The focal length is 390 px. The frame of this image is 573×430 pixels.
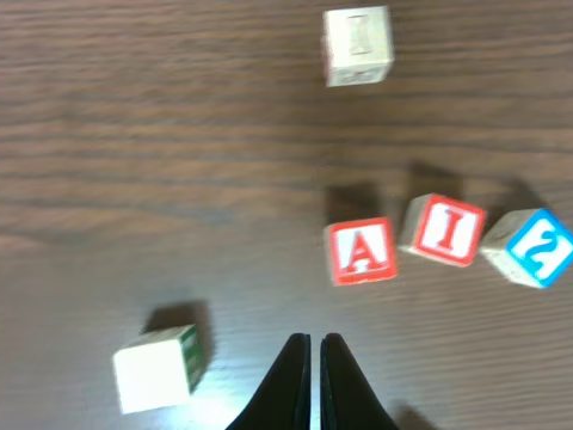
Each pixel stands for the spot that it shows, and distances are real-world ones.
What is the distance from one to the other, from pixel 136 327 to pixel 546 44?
0.942 feet

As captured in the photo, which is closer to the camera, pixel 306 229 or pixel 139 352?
pixel 139 352

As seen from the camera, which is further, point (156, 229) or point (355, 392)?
point (156, 229)

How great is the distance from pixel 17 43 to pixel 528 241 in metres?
0.298

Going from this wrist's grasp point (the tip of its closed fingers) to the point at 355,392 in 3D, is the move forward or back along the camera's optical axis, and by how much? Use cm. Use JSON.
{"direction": "back", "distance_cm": 3.2}

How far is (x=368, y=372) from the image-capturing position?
214 millimetres

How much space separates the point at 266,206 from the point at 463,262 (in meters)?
0.108

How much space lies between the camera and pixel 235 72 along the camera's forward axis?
224mm

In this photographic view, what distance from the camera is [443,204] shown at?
0.186m

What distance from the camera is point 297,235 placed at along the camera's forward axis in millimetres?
218

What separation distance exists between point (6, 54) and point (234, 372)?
221 mm

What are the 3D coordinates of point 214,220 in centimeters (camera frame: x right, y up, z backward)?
(-4.0, -0.3, -22.1)

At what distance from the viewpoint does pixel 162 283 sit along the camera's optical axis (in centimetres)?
22.0

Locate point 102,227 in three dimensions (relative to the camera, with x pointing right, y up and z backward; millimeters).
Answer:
(-102, -7, -223)

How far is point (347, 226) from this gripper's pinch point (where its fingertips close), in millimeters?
100

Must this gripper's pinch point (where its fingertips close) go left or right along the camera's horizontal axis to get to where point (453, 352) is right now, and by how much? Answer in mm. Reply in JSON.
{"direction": "right", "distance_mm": 88}

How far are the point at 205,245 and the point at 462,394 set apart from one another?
0.549 feet

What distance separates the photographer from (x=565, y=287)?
211 millimetres

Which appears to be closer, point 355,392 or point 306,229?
point 355,392

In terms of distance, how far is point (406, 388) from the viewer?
0.697 ft

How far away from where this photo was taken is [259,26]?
0.224 m

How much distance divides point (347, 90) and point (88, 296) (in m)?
0.186

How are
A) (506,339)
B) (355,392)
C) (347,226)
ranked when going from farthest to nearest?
(506,339) > (347,226) > (355,392)

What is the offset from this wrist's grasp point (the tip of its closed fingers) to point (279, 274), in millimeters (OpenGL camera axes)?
(-9, 1, -123)

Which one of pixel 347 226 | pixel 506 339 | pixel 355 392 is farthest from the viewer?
pixel 506 339

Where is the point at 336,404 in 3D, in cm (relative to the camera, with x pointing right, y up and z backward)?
(0.8, -2.9, -6.0)

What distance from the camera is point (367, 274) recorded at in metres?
0.186
